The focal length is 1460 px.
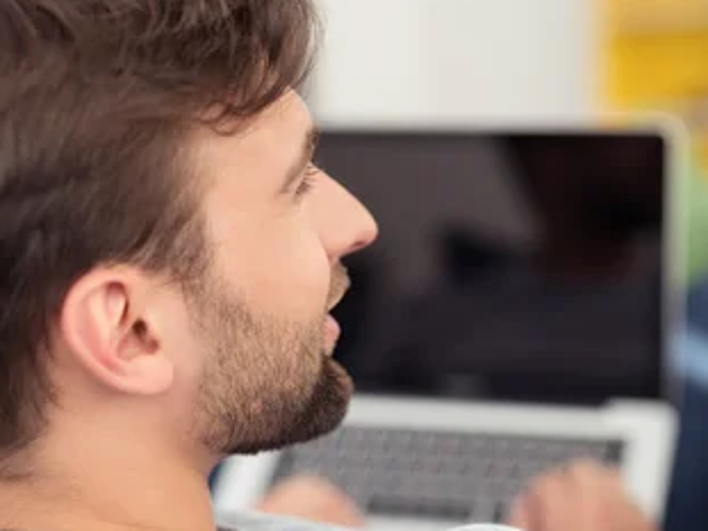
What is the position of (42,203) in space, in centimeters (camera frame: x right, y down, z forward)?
(-15, -3, 72)

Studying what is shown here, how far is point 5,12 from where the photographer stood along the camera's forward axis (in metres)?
0.72

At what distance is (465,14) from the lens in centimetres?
509

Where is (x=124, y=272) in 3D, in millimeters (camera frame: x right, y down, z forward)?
(-117, 3, 746)

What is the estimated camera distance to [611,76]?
4.66 meters

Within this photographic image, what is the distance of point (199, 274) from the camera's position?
772mm

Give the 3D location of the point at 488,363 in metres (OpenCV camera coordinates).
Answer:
(0.16, 0.12, 1.74)

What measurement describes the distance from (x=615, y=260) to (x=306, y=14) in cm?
88

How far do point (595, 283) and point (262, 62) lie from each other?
36.8 inches

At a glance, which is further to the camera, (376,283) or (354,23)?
(354,23)

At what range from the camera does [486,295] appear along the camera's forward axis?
67.4 inches

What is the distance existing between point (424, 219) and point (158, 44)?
101cm

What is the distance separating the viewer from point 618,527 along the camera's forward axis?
4.10 feet

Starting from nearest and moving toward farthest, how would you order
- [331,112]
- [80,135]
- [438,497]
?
[80,135] < [438,497] < [331,112]

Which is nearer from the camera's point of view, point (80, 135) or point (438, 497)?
point (80, 135)

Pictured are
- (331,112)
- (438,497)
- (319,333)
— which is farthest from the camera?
(331,112)

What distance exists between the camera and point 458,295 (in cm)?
172

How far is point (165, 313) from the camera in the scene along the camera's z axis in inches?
30.3

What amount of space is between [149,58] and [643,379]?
1053mm

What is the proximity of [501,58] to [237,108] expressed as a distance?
4.45 meters

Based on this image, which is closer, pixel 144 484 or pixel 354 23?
pixel 144 484

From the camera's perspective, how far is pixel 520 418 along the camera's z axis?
1.68 metres

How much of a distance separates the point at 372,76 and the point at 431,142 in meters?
2.93
